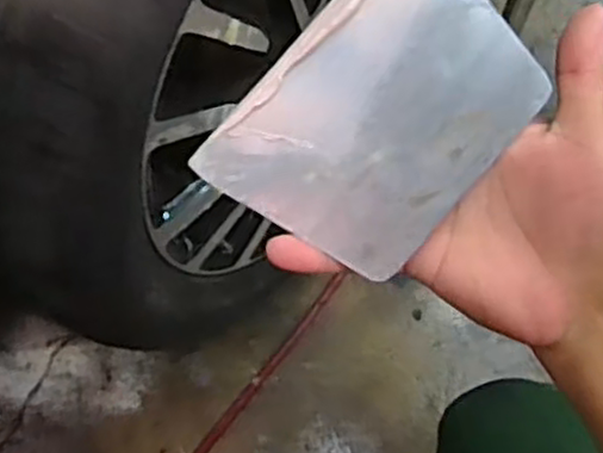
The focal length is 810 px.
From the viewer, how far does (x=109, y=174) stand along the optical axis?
0.572 metres

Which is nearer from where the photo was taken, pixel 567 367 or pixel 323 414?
pixel 567 367

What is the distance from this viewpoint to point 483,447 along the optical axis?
2.138 feet

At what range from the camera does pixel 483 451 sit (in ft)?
2.135

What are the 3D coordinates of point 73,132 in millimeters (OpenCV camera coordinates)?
(-145, -62, 539)

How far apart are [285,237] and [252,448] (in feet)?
2.340

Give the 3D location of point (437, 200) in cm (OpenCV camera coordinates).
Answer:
(6.0, -1.1, 34.7)

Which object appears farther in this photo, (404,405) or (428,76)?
(404,405)

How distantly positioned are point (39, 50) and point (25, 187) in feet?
0.350

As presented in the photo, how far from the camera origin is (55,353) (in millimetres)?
1070

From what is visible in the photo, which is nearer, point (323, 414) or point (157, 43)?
point (157, 43)

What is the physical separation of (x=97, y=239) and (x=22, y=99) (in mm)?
128

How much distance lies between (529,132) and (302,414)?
74.2 centimetres

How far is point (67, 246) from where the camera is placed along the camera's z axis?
61.4 cm

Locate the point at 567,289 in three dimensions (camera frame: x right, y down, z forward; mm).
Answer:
(117, 27, 345)

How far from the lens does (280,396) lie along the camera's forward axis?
1024 millimetres

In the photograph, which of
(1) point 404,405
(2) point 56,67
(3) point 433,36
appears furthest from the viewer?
(1) point 404,405

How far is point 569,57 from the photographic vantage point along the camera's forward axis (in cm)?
32.9

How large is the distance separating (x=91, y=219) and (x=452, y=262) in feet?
1.071

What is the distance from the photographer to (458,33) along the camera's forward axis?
33.9 cm

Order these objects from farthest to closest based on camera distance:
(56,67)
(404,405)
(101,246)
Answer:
1. (404,405)
2. (101,246)
3. (56,67)

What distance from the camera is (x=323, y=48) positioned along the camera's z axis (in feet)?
1.126

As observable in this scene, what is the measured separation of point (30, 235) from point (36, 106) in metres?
0.114
